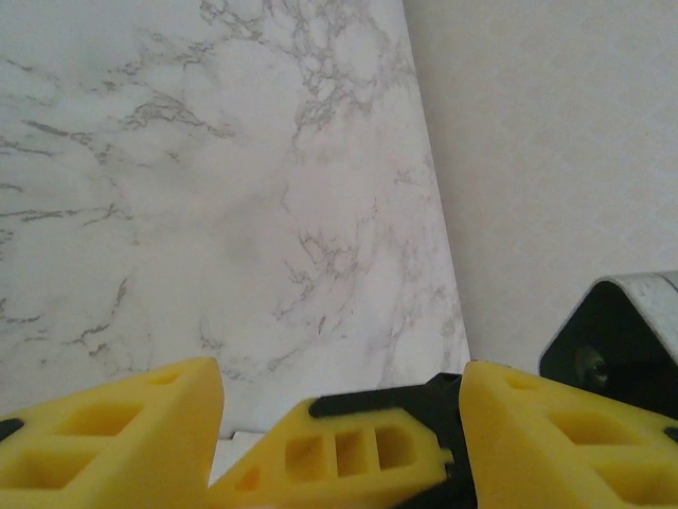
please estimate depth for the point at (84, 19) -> Close to 15.2 cm.
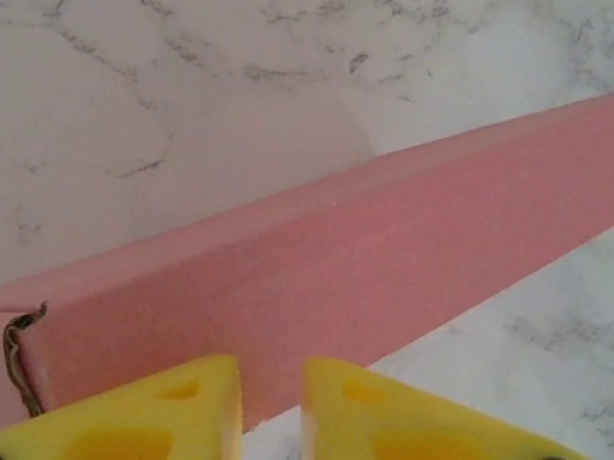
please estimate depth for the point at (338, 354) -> Close to 11.2 cm.
